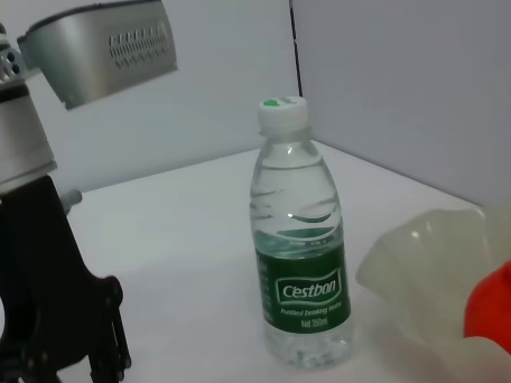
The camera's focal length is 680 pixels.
[request] Whats the length of the bottle at (x=299, y=244)
Answer in inches.
[reply] 7.1 in
[request] check: width of the bottle at (x=299, y=244) < 5 in? Return a boolean.
[reply] true
